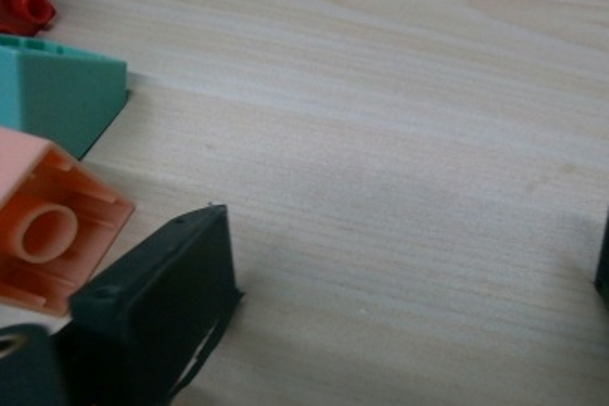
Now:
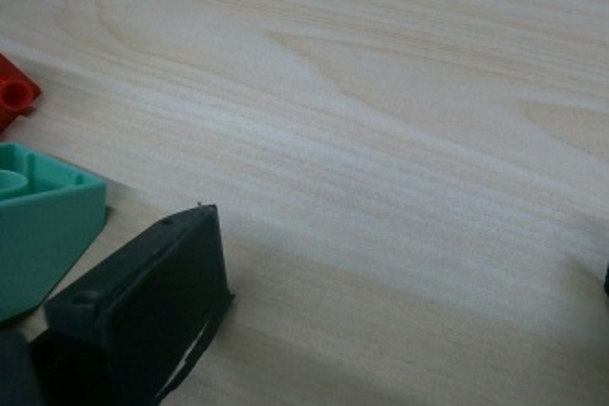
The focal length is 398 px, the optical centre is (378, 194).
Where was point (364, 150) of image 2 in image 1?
[340, 36]
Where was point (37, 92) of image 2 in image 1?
[54, 11]
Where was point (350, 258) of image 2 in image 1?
[333, 110]
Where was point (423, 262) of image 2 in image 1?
[393, 108]
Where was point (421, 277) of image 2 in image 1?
[392, 118]
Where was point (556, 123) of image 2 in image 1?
[497, 7]
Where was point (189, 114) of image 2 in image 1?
[189, 20]
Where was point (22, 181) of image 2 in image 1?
[59, 57]
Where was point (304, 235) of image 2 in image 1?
[294, 97]
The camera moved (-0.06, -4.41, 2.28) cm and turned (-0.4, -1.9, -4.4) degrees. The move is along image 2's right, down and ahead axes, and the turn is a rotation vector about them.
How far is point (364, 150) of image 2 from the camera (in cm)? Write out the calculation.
In image 1: (340, 36)
Lens distortion: small
Corrected for the turn = (340, 36) rotated by (0.4, 1.9, 4.4) degrees = (366, 31)
Disparity in y = 31 − 150 = -119 px
Pixels from centre = 31 − 194 = -163 px
Depth = (focal length × move down − pixels from centre × move ahead) / disparity = (398 × (-4.41) − (-163) × 2.28) / (-119) = (-1755.18 − (-371.64)) / (-119) = -1383.54 / (-119) = 11.6 cm
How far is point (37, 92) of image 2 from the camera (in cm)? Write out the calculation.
In image 1: (54, 11)
Lens distortion: small
Corrected for the turn = (54, 11) rotated by (0.4, 1.9, 4.4) degrees = (89, -11)
Disparity in y = -11 − 92 = -103 px
Pixels from centre = -11 − 194 = -205 px
Depth = (focal length × move down − pixels from centre × move ahead) / disparity = (398 × (-4.41) − (-205) × 2.28) / (-103) = (-1755.18 − (-467.4)) / (-103) = -1287.78 / (-103) = 12.5 cm
